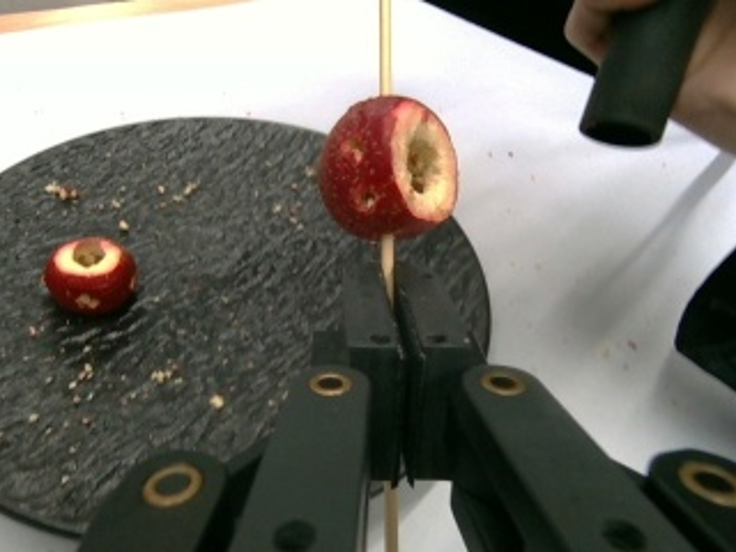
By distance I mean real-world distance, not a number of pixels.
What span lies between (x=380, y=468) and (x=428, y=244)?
15.0 centimetres

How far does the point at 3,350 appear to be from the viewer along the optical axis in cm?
15.1

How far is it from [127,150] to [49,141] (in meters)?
0.062

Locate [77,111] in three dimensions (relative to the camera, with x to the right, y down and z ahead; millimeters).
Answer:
(-171, -97, 281)

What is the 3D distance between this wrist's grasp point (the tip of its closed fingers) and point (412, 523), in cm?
8.0

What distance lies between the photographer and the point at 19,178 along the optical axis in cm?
20.1

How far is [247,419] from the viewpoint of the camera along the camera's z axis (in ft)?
0.507

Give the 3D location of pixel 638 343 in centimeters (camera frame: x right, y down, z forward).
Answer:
(11.8, 3.0, 22.6)

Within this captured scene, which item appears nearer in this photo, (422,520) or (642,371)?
(422,520)

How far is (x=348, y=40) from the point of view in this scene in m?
0.427

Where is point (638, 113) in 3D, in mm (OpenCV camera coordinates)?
(77, -46, 147)

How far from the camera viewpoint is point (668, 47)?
14.7 centimetres

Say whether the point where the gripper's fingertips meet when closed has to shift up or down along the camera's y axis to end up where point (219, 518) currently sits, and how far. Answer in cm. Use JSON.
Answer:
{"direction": "down", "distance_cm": 1.9}

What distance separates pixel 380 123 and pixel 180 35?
365 millimetres

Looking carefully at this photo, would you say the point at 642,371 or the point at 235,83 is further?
the point at 235,83

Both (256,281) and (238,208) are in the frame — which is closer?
(256,281)

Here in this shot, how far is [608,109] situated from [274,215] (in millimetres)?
141

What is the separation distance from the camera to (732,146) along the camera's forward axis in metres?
0.155

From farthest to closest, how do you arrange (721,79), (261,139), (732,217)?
(732,217) → (261,139) → (721,79)

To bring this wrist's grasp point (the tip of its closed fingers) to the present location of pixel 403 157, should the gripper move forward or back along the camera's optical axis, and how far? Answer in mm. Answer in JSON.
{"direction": "back", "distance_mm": 24}

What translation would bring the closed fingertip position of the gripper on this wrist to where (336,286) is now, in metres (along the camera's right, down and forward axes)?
(-0.015, -0.003, 0.092)

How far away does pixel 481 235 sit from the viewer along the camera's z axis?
0.264 metres

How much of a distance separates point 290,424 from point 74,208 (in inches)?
7.44

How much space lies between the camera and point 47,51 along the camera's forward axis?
328 millimetres

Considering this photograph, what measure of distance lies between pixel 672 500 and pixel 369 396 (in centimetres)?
3.6

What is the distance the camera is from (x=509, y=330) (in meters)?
0.219

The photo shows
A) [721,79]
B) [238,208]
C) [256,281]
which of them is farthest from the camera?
[238,208]
